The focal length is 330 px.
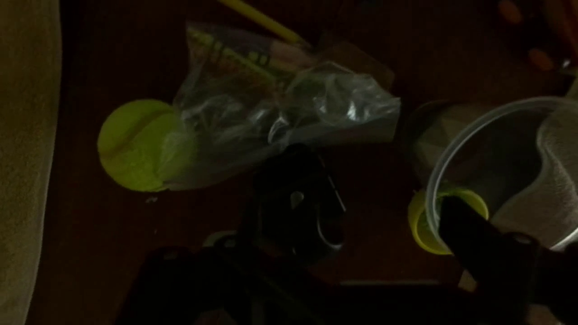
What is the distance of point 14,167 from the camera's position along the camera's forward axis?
0.27 meters

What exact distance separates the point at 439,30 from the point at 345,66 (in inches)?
2.87

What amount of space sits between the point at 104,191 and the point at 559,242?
0.33 metres

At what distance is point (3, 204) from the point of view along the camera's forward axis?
27.8cm

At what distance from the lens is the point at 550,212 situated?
0.874ft

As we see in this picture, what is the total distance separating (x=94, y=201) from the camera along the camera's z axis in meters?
0.29

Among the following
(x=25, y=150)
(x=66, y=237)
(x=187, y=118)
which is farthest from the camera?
(x=66, y=237)

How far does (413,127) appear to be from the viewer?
0.26m

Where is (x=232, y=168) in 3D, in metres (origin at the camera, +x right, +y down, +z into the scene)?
(-0.040, 0.002, 0.225)

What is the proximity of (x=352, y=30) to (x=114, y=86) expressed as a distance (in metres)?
0.18

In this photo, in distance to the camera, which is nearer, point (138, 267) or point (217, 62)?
point (217, 62)

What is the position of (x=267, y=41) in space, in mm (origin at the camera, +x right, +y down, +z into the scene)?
(-17, -87, 234)

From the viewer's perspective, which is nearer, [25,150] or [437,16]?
[437,16]

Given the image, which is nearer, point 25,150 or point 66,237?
point 25,150

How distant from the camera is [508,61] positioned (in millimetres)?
249

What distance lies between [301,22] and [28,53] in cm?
19.0

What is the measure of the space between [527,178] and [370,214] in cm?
12.9

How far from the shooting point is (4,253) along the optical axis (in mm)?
298

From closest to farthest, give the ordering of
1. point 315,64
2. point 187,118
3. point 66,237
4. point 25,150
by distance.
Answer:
point 187,118
point 315,64
point 25,150
point 66,237

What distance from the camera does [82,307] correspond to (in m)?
0.34

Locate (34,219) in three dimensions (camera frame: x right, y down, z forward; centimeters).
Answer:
(-22.4, 4.8, 28.9)

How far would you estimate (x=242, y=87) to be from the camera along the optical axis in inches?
8.38

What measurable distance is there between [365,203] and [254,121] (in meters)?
0.14
